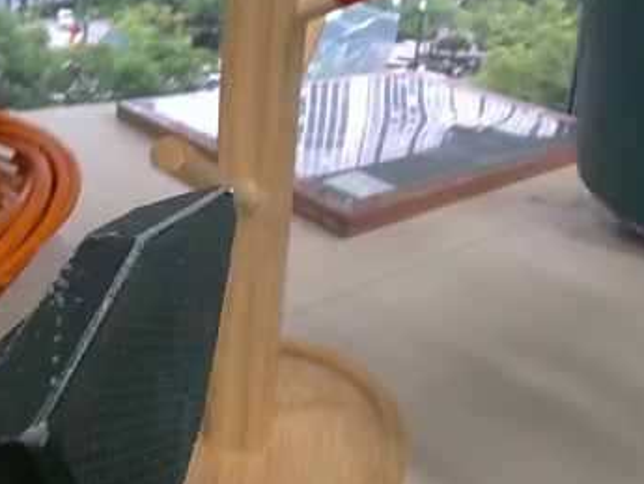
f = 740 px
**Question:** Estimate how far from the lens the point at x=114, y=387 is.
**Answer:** about 2.8in

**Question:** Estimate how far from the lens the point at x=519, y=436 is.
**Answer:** about 11.6in

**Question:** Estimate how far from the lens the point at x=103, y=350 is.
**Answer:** about 2.7in

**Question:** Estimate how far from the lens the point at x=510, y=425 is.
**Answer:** about 11.9in

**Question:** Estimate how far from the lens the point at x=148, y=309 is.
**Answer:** about 3.0in

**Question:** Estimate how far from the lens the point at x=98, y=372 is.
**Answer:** about 2.7in

